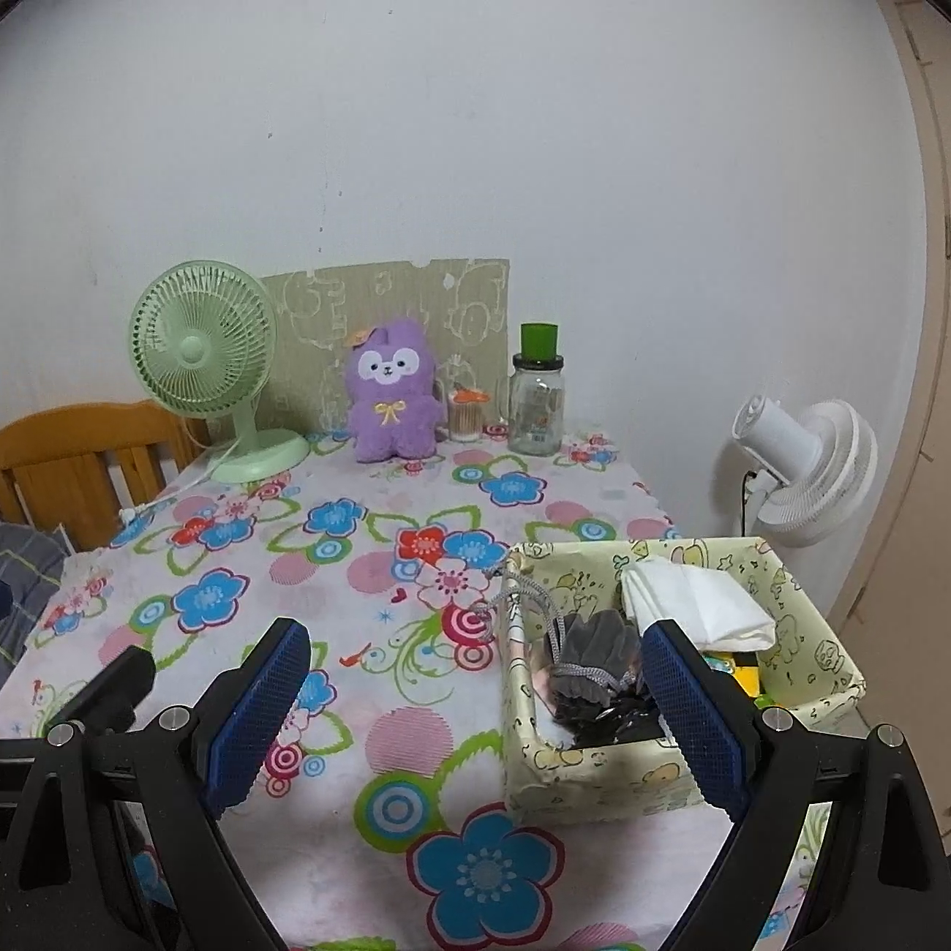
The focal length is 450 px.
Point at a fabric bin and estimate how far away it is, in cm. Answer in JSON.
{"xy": [808, 671], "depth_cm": 20.5}
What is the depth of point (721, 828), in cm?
18.8
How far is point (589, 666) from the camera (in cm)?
22.7
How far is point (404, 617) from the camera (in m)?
0.370
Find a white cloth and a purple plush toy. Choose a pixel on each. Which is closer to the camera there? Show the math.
White cloth: at (715, 612), depth ≈ 22.8 cm
Purple plush toy: at (394, 414), depth ≈ 61.7 cm
Compare the depths: 22.8 < 61.7
Answer: white cloth
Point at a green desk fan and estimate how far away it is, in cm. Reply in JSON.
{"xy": [203, 322], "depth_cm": 44.8}
